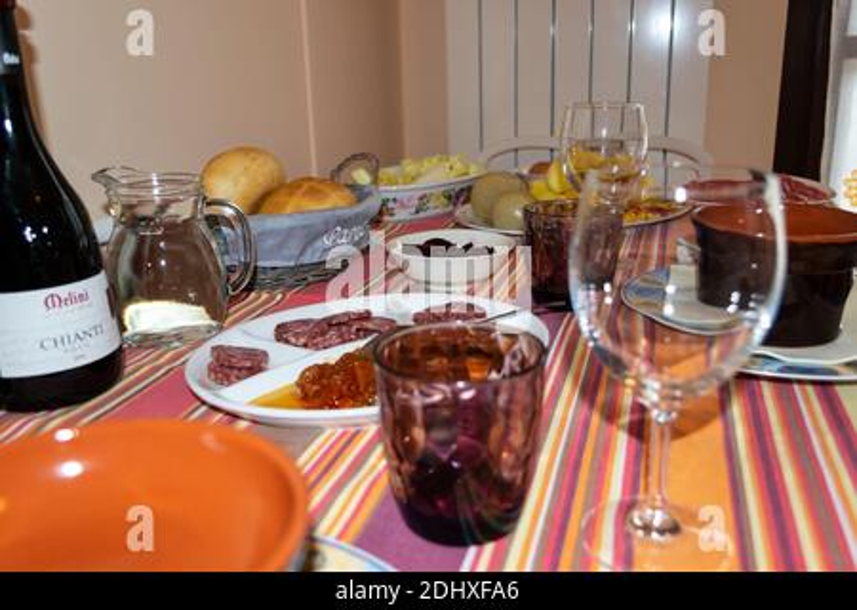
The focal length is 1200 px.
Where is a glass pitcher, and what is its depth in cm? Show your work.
Location: (172, 256)
Endpoints: (151, 174), (193, 340)
Apparent size = sqrt((193 - 151)^2 + (340 - 174)^2) = 171 px
Actual size ≈ 13.7 cm
Depth = focal length * actual size / apparent size = 1200 * 13.7 / 171 = 96.1 cm
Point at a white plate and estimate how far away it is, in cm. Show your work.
Location: (307, 359)
Endpoints: (193, 389), (536, 317)
Apparent size = sqrt((536 - 193)^2 + (389 - 317)^2) = 350 px
Actual size ≈ 25.4 cm
Depth = focal length * actual size / apparent size = 1200 * 25.4 / 350 = 87.1 cm
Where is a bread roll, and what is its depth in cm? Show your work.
Location: (307, 197)
Endpoints: (263, 201), (353, 193)
Apparent size = sqrt((353 - 263)^2 + (201 - 193)^2) = 90 px
Actual size ≈ 8.4 cm
Depth = focal length * actual size / apparent size = 1200 * 8.4 / 90 = 112.0 cm
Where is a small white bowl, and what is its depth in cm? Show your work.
Location: (452, 264)
Endpoints: (393, 260), (513, 250)
Apparent size = sqrt((513 - 393)^2 + (260 - 250)^2) = 120 px
Actual size ≈ 11.0 cm
Depth = focal length * actual size / apparent size = 1200 * 11.0 / 120 = 110.0 cm
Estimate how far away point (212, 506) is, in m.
0.678
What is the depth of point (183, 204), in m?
0.968
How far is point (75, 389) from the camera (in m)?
0.834
